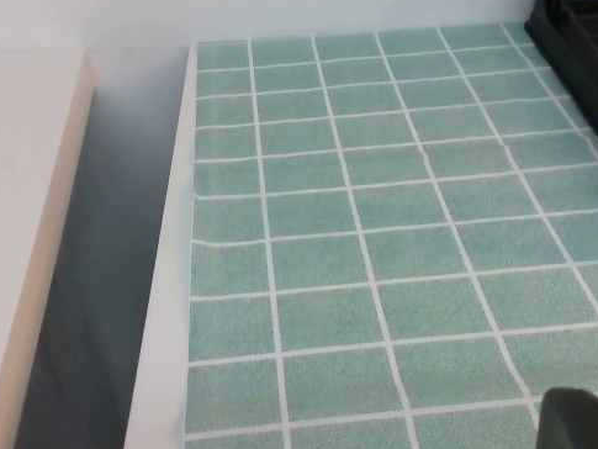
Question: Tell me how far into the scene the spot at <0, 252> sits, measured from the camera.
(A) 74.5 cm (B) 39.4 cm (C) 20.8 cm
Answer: B

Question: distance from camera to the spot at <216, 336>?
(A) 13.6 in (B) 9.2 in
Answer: A

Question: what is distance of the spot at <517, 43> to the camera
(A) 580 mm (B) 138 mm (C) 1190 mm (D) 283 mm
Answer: A

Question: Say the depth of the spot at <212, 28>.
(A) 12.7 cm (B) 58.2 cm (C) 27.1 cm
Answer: B

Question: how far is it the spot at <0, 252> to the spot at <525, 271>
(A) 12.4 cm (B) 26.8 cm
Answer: B

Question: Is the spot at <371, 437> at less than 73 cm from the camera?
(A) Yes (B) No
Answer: A

